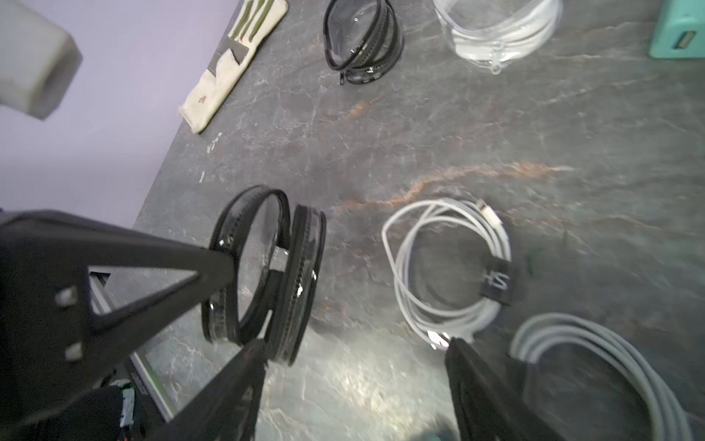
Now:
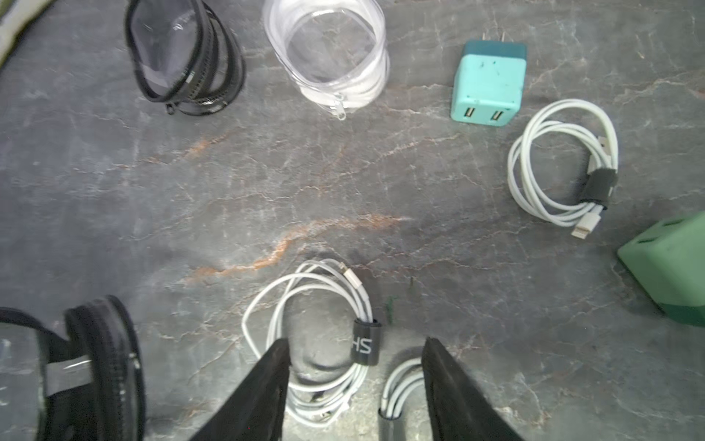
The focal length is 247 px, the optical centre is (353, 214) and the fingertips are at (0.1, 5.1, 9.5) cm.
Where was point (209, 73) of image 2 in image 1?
[377, 46]
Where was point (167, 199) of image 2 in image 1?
[330, 147]
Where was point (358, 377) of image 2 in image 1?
[486, 313]
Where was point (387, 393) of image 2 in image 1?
[520, 337]
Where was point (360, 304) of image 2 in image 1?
[498, 243]
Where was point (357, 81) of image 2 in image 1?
[522, 23]
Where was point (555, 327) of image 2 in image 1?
out of view
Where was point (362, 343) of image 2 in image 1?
[496, 277]
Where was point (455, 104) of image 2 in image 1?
[660, 33]
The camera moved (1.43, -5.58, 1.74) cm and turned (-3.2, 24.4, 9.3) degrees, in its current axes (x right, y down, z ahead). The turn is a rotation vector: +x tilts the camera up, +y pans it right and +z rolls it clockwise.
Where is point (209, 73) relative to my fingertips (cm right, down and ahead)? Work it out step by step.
Match in image 1: (377, 46)
Lens distortion: small, but non-square pixels can throw off triangulation
Depth ≈ 19.0 cm
Right of the camera ≈ -11.2 cm
Down from the camera ≈ -10.1 cm
From the fingertips = (right, down, depth) − fingertips = (-11.2, -10.1, 19.0) − (0.1, 5.1, 9.5) = (-11.3, -15.2, 9.5) cm
Would the fingertips close on that exact spot? no
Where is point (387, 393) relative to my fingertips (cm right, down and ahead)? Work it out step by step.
Match in image 1: (520, 337)
Lens distortion: small
With the camera's turn undone = (520, 337) rotated by (3.2, -24.4, -9.3) degrees = (406, 286)
Shift in y = 286 − 393 = -107 px
Pixels from centre = 286 − 214 = 72 px
Depth = (focal length × move down − pixels from centre × move ahead) ÷ shift = (247 × (-5.58) − 72 × 1.74) ÷ (-107) = (-1378.26 − 125.28) ÷ (-107) = -1503.54 ÷ (-107) = 14.1 cm
Right of the camera ≈ 1.9 cm
Down from the camera ≈ 9.6 cm
From the fingertips = (right, down, depth) − fingertips = (1.9, 9.6, 14.1) − (0.1, 5.1, 9.5) = (1.8, 4.5, 4.6) cm
Would the fingertips close on that exact spot? no
